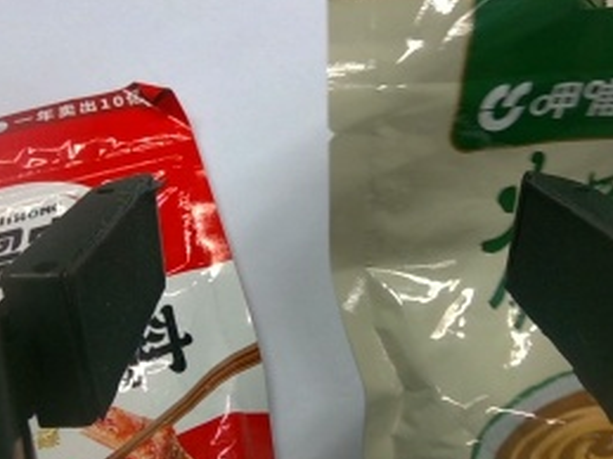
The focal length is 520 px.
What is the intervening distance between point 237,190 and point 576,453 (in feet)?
0.487

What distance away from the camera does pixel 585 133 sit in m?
0.130

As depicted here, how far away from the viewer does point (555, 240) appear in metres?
0.090

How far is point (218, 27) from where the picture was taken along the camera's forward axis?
0.903 feet

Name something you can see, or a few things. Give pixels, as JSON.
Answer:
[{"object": "cream pouch", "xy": [420, 256]}]

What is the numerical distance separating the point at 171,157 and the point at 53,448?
119mm

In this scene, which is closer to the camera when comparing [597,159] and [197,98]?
[597,159]

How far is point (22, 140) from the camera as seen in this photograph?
21.8 cm

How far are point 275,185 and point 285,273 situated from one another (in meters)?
0.042

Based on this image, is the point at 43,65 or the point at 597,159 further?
the point at 43,65

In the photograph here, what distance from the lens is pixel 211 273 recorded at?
0.619 feet

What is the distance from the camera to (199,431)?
0.489 feet

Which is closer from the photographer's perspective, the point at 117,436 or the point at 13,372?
the point at 13,372

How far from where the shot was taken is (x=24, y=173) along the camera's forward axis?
0.690 feet

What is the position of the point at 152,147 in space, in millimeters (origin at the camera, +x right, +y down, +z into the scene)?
(-66, -35, 221)

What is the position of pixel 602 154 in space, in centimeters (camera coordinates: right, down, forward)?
(7.6, -1.9, 13.1)

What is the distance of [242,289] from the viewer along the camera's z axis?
18.8cm

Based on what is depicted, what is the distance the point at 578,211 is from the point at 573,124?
55 mm
